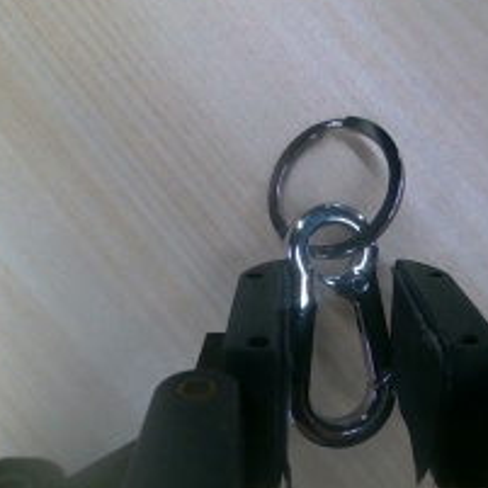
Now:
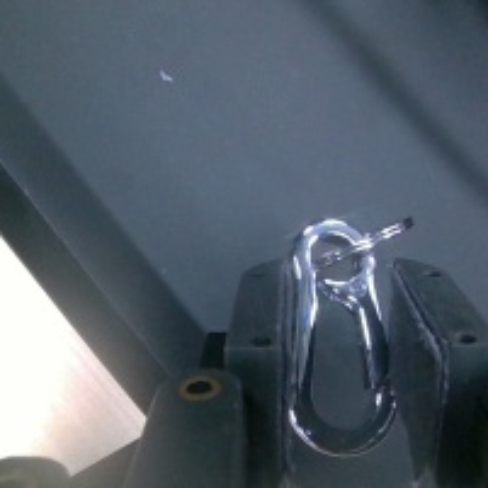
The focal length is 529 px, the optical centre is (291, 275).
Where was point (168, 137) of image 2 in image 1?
out of view
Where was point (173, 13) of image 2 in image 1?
out of view
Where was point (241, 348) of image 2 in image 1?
on the gripper
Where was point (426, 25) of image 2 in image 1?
out of view
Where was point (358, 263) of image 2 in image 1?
moved
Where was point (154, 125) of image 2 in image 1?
out of view
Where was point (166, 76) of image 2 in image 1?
out of view
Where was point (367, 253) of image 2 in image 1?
moved
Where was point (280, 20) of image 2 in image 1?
out of view
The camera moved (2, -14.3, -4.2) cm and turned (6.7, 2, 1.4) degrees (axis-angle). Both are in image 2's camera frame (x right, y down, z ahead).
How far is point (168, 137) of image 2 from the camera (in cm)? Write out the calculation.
Same point in image 1: out of view, so can't triangulate
Depth by eye ≈ 16.1 cm
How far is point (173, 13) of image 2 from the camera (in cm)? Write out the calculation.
Same point in image 1: out of view, so can't triangulate
Depth by eye ≈ 16.1 cm
